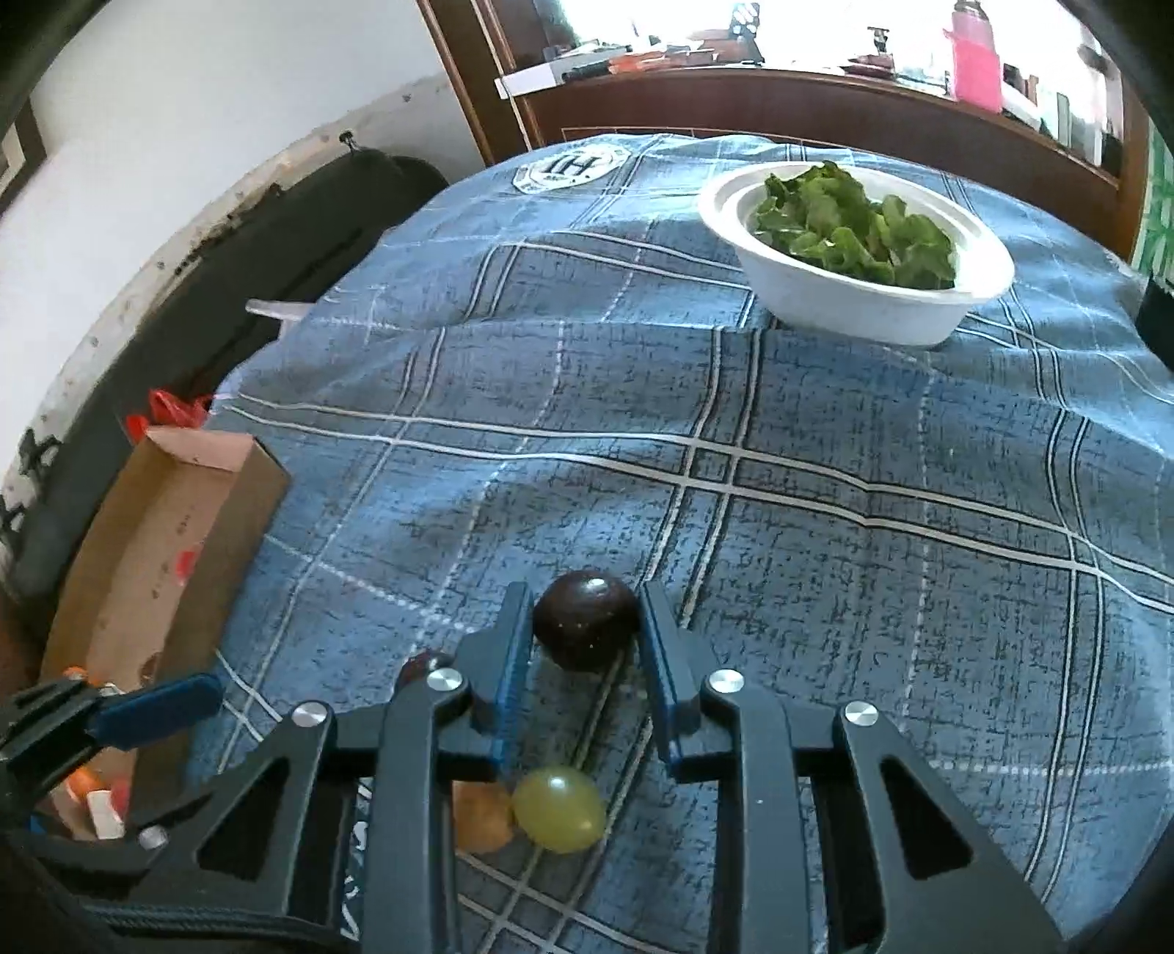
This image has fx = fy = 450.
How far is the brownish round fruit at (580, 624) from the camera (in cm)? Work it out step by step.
Real size ≈ 2.8 cm
Edges: (552, 657), (619, 580)
Size in pixels = sqrt((619 - 552)^2 + (657 - 580)^2) = 102 px
Distance = focal length * real size / size in pixels = 450 * 2.8 / 102 = 12.4 cm
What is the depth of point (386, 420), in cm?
22.0
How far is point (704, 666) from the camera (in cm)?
8.5
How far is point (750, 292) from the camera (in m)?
0.206
